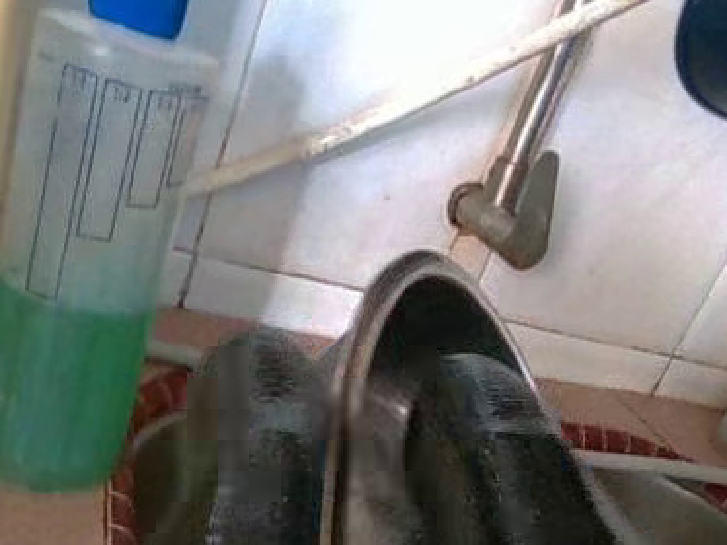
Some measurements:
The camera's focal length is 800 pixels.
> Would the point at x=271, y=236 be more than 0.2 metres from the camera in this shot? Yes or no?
yes
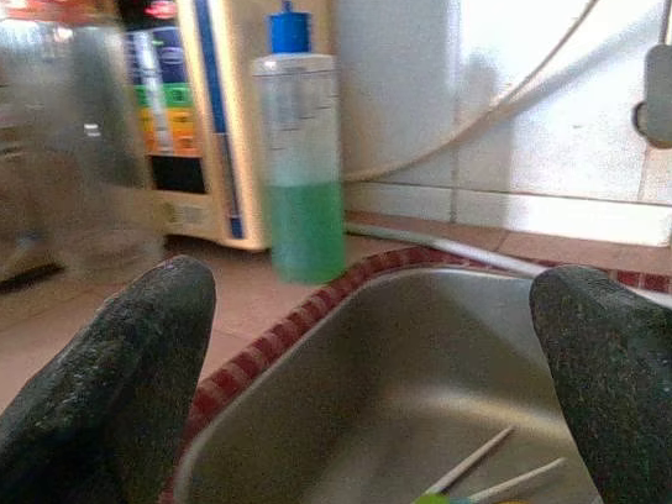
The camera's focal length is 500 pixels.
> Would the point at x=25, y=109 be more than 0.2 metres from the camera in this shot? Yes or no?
yes
